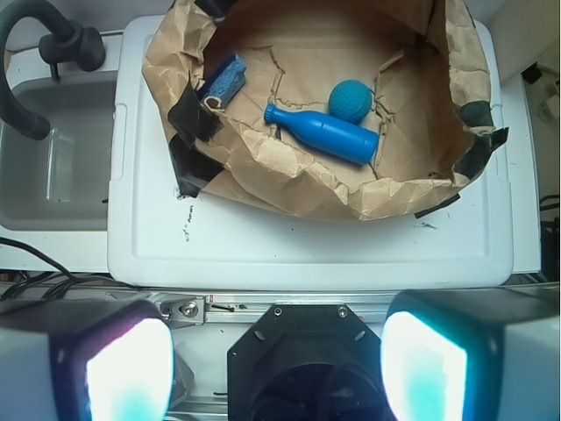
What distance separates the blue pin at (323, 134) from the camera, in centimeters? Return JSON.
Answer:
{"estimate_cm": 27.2}
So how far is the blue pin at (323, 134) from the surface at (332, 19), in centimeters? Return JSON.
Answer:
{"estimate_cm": 13.9}
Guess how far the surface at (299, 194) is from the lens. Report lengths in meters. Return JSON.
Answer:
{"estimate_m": 0.181}
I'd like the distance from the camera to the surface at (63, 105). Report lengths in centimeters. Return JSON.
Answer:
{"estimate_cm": 33.0}
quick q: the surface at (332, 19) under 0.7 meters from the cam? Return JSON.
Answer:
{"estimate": true}
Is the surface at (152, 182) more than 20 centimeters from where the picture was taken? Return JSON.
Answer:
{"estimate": true}
